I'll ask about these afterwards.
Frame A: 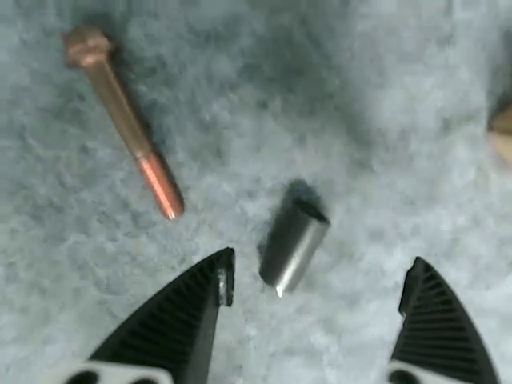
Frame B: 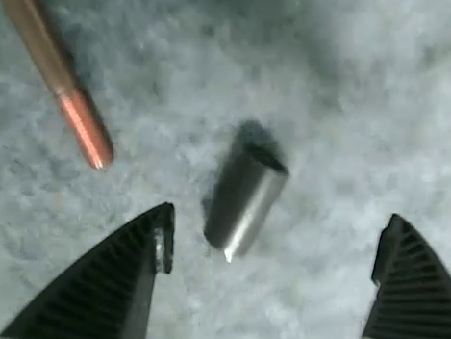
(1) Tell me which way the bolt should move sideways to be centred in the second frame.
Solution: Right.
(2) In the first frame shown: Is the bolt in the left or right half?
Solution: Left.
